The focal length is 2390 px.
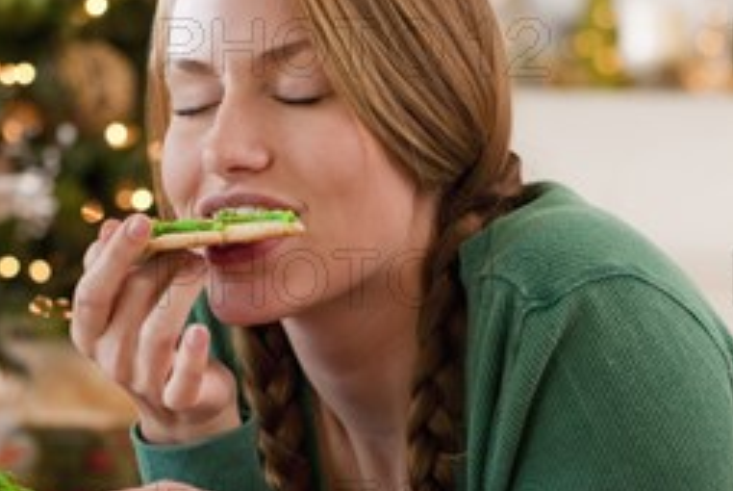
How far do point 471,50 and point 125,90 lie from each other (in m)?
2.43

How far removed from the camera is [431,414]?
1375 mm

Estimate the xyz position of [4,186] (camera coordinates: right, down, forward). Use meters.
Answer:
(-0.51, -0.08, 3.38)

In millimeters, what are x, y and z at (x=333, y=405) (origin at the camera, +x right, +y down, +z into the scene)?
(-21, 99, 1480)

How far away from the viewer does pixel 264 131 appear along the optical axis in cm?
133

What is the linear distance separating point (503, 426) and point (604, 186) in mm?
3334

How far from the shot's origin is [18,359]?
3619 mm

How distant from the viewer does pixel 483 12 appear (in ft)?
4.62

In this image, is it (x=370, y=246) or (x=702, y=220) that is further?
(x=702, y=220)

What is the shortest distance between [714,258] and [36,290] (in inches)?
59.4

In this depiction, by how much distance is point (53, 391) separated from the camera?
372 centimetres

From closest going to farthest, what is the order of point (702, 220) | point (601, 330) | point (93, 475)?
point (601, 330) → point (93, 475) → point (702, 220)

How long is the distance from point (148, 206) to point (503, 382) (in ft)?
7.52

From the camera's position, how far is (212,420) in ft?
4.66

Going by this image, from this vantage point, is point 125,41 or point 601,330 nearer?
point 601,330

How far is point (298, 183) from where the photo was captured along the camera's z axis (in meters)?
1.32

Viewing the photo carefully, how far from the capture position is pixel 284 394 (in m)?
1.52

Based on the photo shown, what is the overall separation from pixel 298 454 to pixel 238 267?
0.75ft

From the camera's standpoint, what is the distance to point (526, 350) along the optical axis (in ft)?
4.27

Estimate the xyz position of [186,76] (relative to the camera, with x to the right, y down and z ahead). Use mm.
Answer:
(-101, -95, 1357)

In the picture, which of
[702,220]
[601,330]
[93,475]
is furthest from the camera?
[702,220]

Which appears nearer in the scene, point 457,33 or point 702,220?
point 457,33

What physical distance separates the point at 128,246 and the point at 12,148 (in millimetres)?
2447
